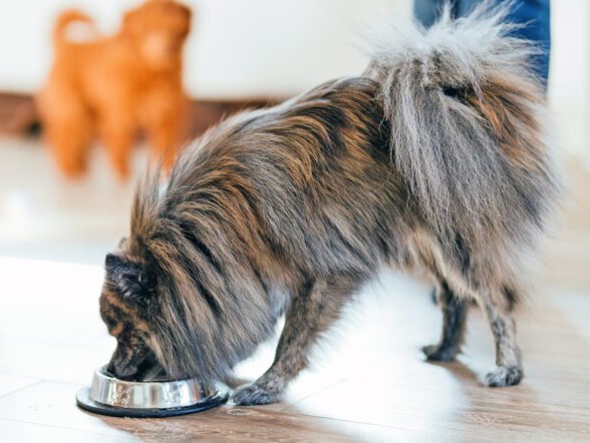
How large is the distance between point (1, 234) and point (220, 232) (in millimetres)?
2665

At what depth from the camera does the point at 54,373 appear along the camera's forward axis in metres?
2.43

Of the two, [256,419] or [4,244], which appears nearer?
[256,419]

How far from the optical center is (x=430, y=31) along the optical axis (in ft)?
7.76

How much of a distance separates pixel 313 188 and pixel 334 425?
507mm

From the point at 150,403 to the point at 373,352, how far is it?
780 millimetres

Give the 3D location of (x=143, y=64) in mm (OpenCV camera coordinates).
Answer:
(-777, -803, 5124)

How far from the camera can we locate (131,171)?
548 cm

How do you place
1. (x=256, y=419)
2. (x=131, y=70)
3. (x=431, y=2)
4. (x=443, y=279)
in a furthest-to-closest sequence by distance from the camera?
(x=131, y=70) → (x=431, y=2) → (x=443, y=279) → (x=256, y=419)

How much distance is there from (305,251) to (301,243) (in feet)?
0.07

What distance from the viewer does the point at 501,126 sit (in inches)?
88.5

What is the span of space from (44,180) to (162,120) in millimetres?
919

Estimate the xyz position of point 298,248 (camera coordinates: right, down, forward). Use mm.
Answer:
(8, 59, 2170)

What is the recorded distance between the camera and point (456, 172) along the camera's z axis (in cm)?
221

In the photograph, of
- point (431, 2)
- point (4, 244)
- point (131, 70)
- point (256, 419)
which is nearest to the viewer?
point (256, 419)

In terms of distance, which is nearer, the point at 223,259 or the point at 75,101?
the point at 223,259

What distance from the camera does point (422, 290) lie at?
358 cm

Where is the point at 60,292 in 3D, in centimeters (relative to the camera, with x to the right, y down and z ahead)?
(-80, 24, 341)

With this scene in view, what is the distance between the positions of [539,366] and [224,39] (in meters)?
3.17

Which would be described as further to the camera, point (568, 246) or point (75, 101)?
point (75, 101)

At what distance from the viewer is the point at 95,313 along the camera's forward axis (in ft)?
10.1

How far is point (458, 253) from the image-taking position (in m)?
2.30

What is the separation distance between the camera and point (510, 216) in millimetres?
2255
